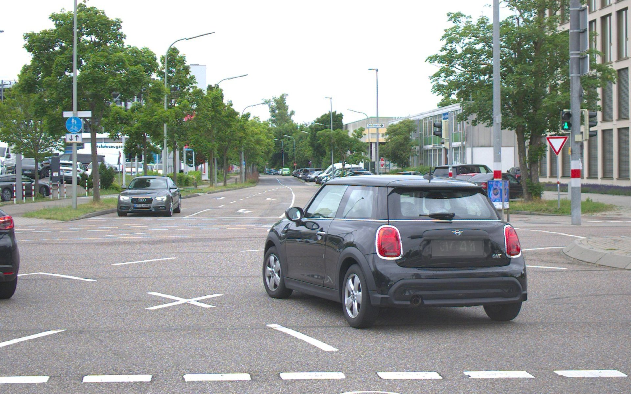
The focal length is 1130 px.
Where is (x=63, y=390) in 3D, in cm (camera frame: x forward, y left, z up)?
(782, 174, -136)

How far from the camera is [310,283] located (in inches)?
473

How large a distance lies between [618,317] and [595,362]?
243cm

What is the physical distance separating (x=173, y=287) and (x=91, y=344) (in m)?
4.29

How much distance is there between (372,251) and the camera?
10159mm

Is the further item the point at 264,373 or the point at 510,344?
the point at 510,344

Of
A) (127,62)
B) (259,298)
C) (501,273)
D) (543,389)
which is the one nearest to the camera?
(543,389)

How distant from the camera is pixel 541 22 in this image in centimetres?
4625

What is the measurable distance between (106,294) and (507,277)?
17.3ft

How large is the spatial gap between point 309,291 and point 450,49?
3410 cm

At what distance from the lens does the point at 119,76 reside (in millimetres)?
42066

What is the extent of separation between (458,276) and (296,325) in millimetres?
1711

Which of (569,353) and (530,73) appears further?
(530,73)

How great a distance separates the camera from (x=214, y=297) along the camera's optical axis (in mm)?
12904

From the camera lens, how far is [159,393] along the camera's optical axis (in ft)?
25.0

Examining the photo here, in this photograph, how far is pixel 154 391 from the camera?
7.73 metres

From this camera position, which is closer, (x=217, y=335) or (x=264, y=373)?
(x=264, y=373)

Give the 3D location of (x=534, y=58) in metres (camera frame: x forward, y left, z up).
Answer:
(44.53, -8.74, 5.28)

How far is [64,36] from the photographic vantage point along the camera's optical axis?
43523 mm

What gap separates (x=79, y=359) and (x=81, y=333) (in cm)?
135

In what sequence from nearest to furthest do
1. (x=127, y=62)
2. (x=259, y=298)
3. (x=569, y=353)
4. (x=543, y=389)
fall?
(x=543, y=389), (x=569, y=353), (x=259, y=298), (x=127, y=62)

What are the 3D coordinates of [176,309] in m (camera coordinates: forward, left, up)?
(11.84, 1.44, -1.22)

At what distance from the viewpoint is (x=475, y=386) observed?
789 centimetres
